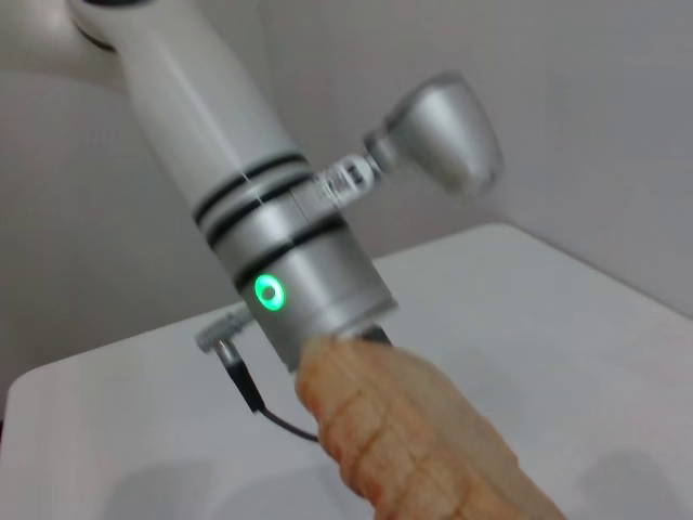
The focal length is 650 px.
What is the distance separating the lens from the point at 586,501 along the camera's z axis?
429 mm

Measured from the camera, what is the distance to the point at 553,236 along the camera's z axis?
0.744m

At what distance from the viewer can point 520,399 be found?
1.734 feet

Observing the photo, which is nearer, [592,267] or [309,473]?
[309,473]

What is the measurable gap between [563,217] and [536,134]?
94 mm

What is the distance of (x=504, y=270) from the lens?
72.5cm

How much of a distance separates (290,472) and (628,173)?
0.399 meters

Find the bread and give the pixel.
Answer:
[423,443]

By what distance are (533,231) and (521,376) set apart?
0.264m

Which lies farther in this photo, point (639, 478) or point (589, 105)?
point (589, 105)

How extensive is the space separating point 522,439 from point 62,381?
1.449 feet

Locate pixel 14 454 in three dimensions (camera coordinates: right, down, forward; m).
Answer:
(-0.286, 0.163, 0.558)

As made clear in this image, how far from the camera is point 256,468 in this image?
1.637ft

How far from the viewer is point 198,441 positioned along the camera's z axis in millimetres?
537

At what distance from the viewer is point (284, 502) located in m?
0.464

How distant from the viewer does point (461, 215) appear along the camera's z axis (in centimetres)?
87.4

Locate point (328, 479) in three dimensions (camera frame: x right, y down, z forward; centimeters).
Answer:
(-1.8, 15.8, 47.7)
